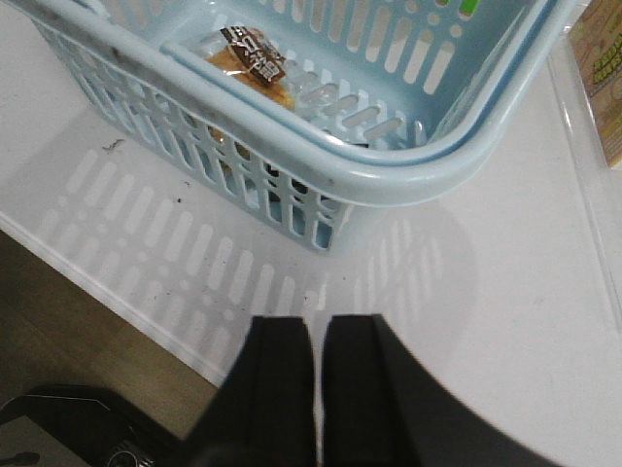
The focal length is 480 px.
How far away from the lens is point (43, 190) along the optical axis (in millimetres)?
376

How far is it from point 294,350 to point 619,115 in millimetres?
418

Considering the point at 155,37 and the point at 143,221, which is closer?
the point at 143,221

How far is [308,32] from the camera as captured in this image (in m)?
0.433

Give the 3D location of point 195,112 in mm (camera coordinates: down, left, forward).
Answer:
(-48, 49, 208)

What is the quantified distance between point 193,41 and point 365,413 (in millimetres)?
427

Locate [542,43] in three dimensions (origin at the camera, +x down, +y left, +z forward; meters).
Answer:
(-0.082, -0.108, 0.223)

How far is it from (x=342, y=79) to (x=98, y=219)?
23.9 cm

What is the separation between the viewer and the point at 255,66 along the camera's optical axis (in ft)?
1.195

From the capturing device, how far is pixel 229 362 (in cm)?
33.5

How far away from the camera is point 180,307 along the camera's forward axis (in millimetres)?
347

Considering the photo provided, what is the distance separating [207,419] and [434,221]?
13.23 inches

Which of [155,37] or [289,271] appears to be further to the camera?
[155,37]

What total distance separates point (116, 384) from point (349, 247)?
2.784ft

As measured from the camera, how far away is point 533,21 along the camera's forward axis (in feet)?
0.759

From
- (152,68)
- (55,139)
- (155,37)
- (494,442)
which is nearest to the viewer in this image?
(494,442)

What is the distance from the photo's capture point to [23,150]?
0.389 metres

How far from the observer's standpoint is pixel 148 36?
1.390ft

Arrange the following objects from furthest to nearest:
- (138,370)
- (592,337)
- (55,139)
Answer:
(138,370), (55,139), (592,337)

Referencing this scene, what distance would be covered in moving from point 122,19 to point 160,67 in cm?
23.0

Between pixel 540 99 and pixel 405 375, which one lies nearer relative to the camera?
pixel 405 375

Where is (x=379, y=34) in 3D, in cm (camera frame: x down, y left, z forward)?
(-15.7, -6.0, 40.4)

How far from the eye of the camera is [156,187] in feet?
1.261
